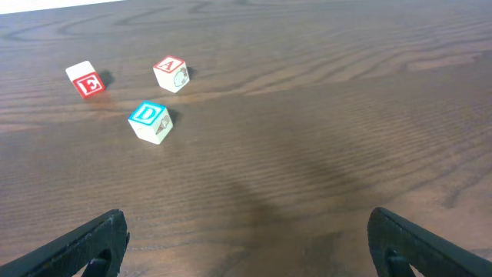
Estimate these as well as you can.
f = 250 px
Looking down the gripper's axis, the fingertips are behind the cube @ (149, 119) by 6.5 inches.
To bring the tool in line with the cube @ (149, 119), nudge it left.
